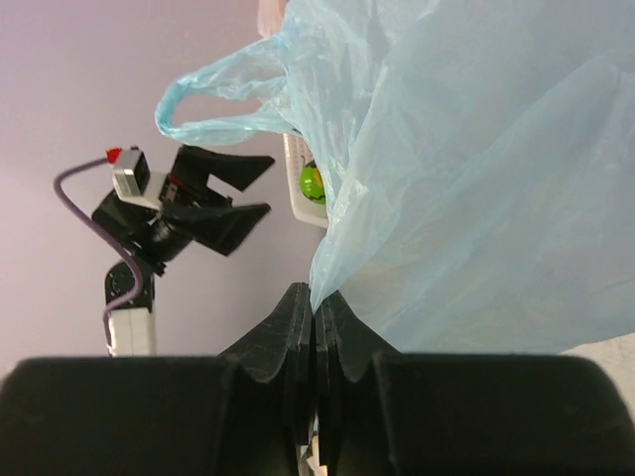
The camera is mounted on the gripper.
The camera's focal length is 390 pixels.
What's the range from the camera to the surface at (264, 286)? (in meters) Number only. 0.91
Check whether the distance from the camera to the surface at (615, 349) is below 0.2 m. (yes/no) no
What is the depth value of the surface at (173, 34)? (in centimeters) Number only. 77
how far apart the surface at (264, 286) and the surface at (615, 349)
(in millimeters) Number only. 708
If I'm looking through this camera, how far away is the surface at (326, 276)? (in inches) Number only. 5
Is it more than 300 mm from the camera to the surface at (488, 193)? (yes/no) no
